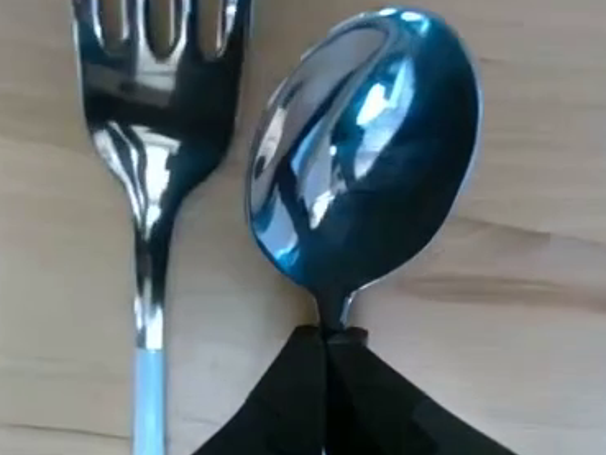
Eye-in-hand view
- Along the viewing direction, how far away is the spot at pixel (248, 378)?
a. 11.0 centimeters b. 2.5 centimeters c. 6.7 centimeters d. 4.1 centimeters
- a
- At what distance from the camera does the spot at pixel (409, 263) appear?
a. 10.2 centimeters b. 21.4 centimeters
- a
- Depth reading at the spot at pixel (592, 414)?
a. 7.3 centimeters b. 21.9 centimeters c. 12.6 centimeters
- c
- I want to know how far the spot at pixel (97, 314) is from the camera.
a. 6.8 centimeters b. 4.5 centimeters c. 10.2 centimeters
- c
- As seen in the photo, which lies farther from the camera: the spot at pixel (445, 286) or the spot at pixel (312, 53)?
a. the spot at pixel (445, 286) b. the spot at pixel (312, 53)
- a
